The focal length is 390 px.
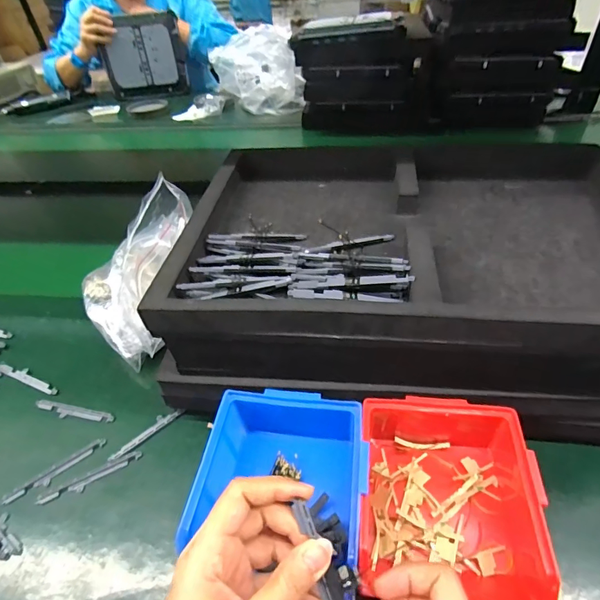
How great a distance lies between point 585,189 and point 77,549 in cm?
58.8

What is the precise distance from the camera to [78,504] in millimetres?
350

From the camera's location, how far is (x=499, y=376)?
0.997 feet

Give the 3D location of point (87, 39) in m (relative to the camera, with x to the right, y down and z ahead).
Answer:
(-0.602, -0.739, 1.109)

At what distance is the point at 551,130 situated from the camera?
0.912 meters

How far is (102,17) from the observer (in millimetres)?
1118

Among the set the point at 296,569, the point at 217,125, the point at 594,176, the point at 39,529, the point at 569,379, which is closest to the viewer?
the point at 296,569

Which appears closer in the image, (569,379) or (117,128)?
(569,379)

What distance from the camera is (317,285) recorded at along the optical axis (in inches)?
12.50

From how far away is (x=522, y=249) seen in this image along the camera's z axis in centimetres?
35.2

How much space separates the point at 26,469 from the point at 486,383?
1.400ft

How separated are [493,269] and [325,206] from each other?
18.3cm

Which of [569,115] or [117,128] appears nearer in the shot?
[569,115]

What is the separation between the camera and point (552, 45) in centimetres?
79.4

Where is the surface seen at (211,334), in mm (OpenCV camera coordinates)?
(-69, 26, 302)

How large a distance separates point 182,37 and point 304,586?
1.420 m

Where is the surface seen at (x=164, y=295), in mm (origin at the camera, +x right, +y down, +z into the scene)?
(-106, -4, 309)

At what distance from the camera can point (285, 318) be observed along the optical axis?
0.292 metres

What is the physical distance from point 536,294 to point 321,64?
743 mm

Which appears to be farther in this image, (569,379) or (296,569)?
(569,379)

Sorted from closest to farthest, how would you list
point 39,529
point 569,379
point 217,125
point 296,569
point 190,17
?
point 296,569 → point 569,379 → point 39,529 → point 217,125 → point 190,17

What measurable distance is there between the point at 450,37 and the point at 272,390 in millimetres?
823

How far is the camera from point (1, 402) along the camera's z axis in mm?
433
